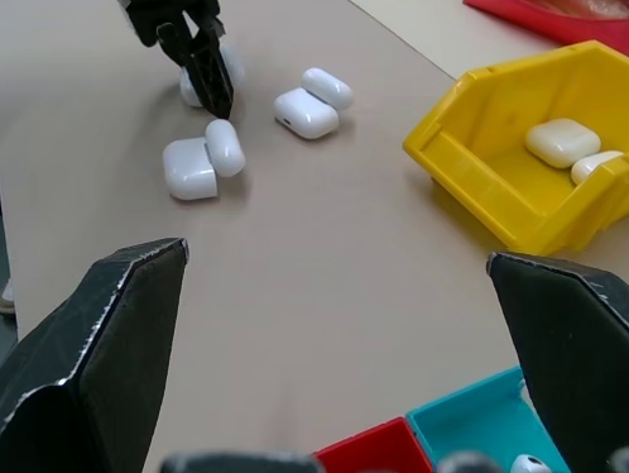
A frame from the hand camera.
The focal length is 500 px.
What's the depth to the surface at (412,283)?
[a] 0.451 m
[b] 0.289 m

[b]

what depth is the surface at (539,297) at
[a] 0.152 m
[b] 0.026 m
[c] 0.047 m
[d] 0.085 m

[d]

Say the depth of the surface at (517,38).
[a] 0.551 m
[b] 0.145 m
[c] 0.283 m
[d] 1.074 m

[a]

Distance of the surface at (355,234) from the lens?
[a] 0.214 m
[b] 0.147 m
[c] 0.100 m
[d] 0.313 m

[d]

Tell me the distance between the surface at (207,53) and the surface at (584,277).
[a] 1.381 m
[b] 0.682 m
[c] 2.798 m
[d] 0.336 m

[d]

